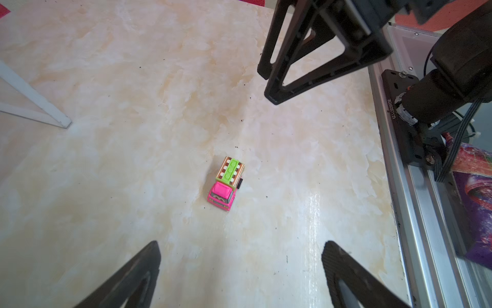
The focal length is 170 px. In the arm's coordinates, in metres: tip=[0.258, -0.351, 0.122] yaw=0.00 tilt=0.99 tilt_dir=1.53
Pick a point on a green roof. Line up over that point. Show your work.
Green roof: pixel (227, 181)
Going straight down, the gripper lands at: (235, 253)
Offset right in the picture ≈ -0.011 m
Offset up in the picture ≈ 0.064 m
Picture right, in the arm's axes = (cos(yaw), sin(yaw)) = (cos(0.00), sin(0.00)) = (1.000, 0.000)
Picture up, in the arm's axes = (-sin(yaw), cos(yaw)) = (0.000, 1.000)
Move = offset right × picture right + offset up × picture up = -0.011 × (1.000, 0.000) + 0.064 × (0.000, 1.000) = (-0.011, 0.064) m
Goal = tip + move = (0.258, -0.351) + (-0.011, 0.064) = (0.247, -0.287) m
Length of the move = √((-0.011)² + 0.064²) = 0.065 m
Lined up before moving (within 0.02 m)? 0.065 ≥ 0.02, so no
